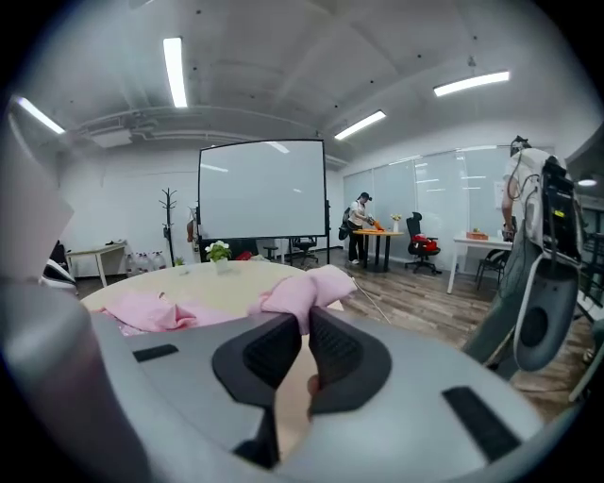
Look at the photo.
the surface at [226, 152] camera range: 3.5 feet.
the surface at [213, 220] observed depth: 3.8 feet.
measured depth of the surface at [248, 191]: 3.8 feet.
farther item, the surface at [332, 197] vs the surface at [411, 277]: The surface at [332, 197].
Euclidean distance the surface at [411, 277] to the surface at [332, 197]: 10.3 feet.
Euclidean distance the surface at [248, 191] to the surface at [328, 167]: 12.3 feet.
